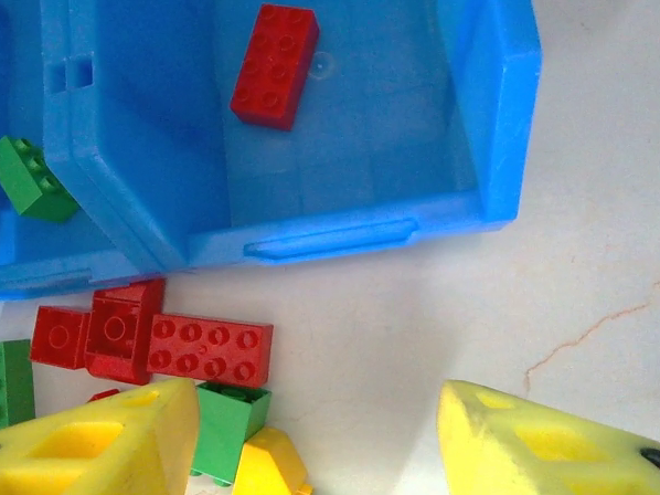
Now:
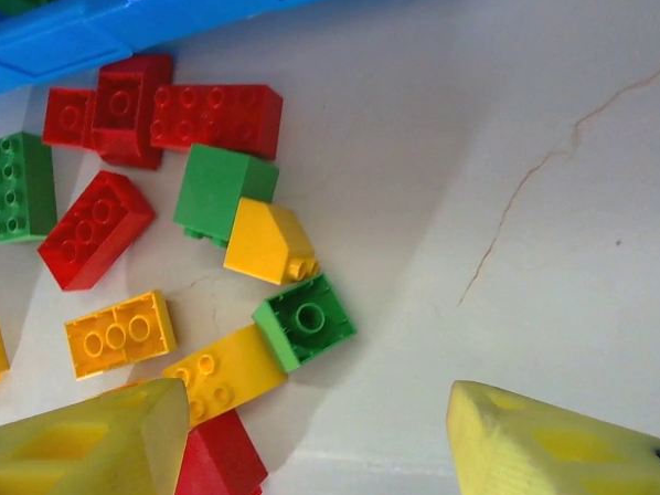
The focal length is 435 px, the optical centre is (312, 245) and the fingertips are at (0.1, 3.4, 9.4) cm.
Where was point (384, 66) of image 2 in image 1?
[365, 306]
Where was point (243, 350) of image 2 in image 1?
out of view
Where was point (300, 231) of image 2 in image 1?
[295, 456]
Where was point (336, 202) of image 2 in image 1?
[326, 426]
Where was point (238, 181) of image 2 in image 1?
[242, 428]
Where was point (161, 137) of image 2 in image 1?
[160, 368]
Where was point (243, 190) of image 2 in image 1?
[246, 436]
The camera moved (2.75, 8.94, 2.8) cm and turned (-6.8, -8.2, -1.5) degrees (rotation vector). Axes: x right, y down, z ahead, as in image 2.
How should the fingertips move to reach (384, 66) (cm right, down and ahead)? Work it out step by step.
In image 1: (365, 306)
Lens distortion: small
With the camera's turn undone = (365, 306) rotated by (6.8, 8.2, 1.5) degrees = (428, 257)
Parallax in y = 257 - 66 = 191 px
Pixels from centre = 257 - 245 = 12 px
Depth = (focal length × move down - pixels from centre × move ahead) / parallax = (435 × 8.94 - 12 × 2.8) / 191 = (3888.9 - 33.6) / 191 = 3855.3 / 191 = 20.2 cm
Right of the camera = (x - centre x) × depth / focal length = (384 - 312) × 20.2 / 435 = 3.3 cm
Down from the camera = (y - centre y) × depth / focal length = (66 - 245) × 20.2 / 435 = -8.3 cm
Offset = (right, down, depth) - fingertips = (3.3, -8.3, 20.2) - (0.1, 3.4, 9.4) = (3.2, -11.7, 10.8) cm
Would the fingertips close on that exact spot? no
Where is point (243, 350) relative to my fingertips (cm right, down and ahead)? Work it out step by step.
In image 1: out of view, so can't triangulate
Estimated depth ≈ 20.6 cm
Right of the camera = (x - centre x) × depth / focal length = (243 - 312) × 20.6 / 435 = -3.3 cm
Down from the camera = (y - centre y) × depth / focal length = (350 - 245) × 20.6 / 435 = 5.0 cm
Offset = (right, down, depth) - fingertips = (-3.3, 5.0, 20.6) - (0.1, 3.4, 9.4) = (-3.4, 1.6, 11.2) cm
Would the fingertips close on that exact spot? no
